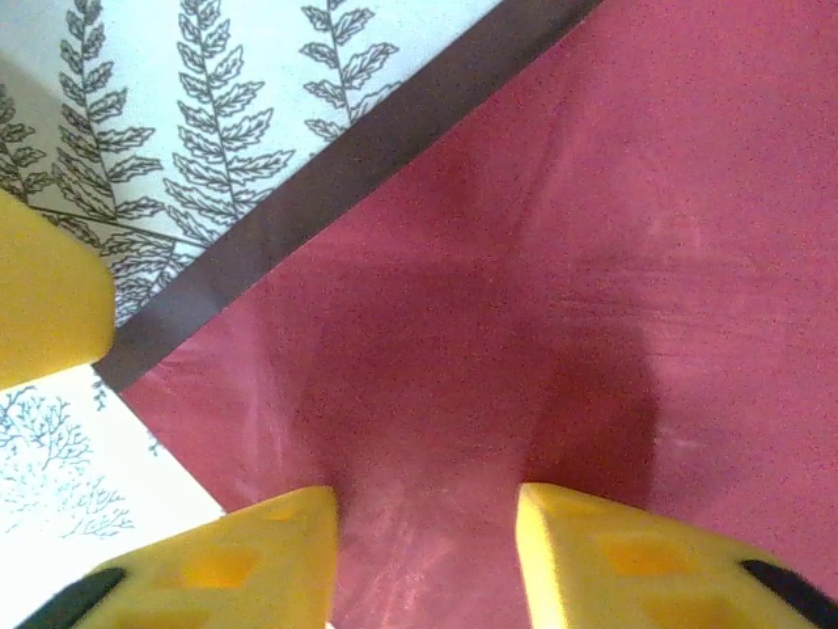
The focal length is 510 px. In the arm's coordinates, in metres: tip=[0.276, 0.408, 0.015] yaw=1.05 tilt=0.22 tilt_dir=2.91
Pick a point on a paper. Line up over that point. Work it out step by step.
Paper: at (589, 262)
Spot straight below the gripper: (429, 507)
Error right in the picture ≈ 0.026 m
Error up in the picture ≈ 0.045 m
Picture right, in the arm's axes = (cos(yaw), sin(yaw)) = (cos(1.05), sin(1.05)) = (0.498, 0.867)
Picture up, in the arm's axes = (-sin(yaw), cos(yaw)) = (-0.867, 0.498)
Move = error right × picture right + error up × picture up = 0.026 × (0.498, 0.867) + 0.045 × (-0.867, 0.498) = (-0.026, 0.045) m
Target = tip + move = (0.276, 0.408) + (-0.026, 0.045) = (0.250, 0.453) m
Length of the move = √((-0.026)² + 0.045²) = 0.052 m
Lined up to begin with (within 0.02 m)? 0.052 ≥ 0.02, so no
